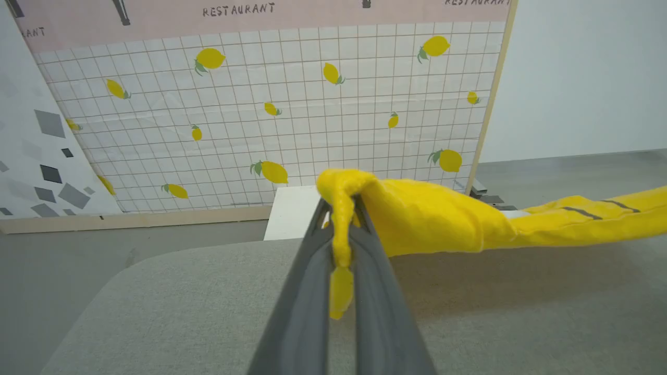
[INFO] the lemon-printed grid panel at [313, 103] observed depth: 72 cm
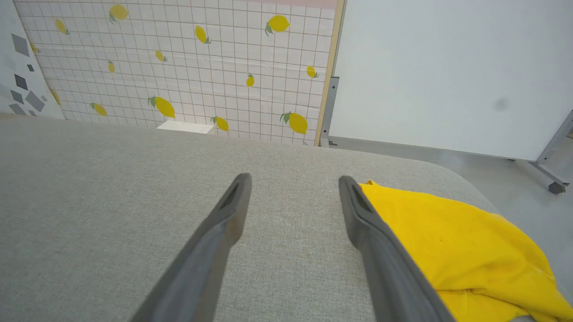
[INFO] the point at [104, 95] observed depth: 96 cm
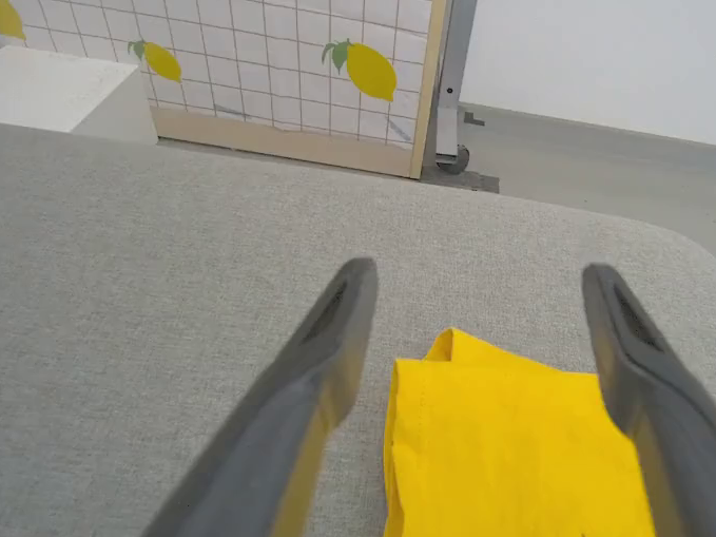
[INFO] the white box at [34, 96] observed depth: 82 cm
